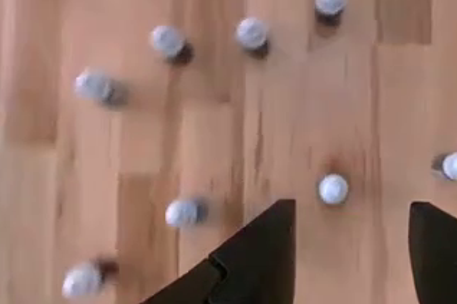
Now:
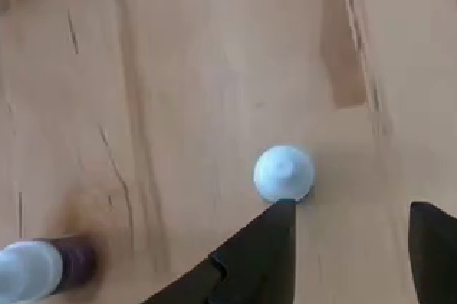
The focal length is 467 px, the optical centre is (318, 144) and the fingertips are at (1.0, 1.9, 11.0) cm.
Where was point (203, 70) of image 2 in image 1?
[412, 101]
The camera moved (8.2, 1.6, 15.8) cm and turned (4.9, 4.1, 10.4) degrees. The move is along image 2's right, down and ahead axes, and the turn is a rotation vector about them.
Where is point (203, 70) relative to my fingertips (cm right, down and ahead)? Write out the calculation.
Same point in image 1: (412, 101)
Lens distortion: small
Without the rotation = (412, 101) rotated by (-4.9, -4.1, -10.4) degrees = (372, 128)
Parallax in x = 372 - 203 = 169 px
Pixels from centre = 372 - 318 = 54 px
Depth = (focal length × move right - pixels from centre × move ahead) / parallax = (467 × 8.2 - 54 × 15.8) / 169 = (3829.4 - 853.2) / 169 = 2976.2 / 169 = 17.6 cm
Right of the camera = (x - centre x) × depth / focal length = (203 - 318) × 17.6 / 467 = -4.3 cm
Down from the camera = (y - centre y) × depth / focal length = (70 - 144) × 17.6 / 467 = -2.8 cm
From the fingertips = (right, down, depth) - fingertips = (-4.3, -2.8, 17.6) - (1.0, 1.9, 11.0) = (-5.3, -4.7, 6.6) cm
Would the fingertips close on that exact spot? no
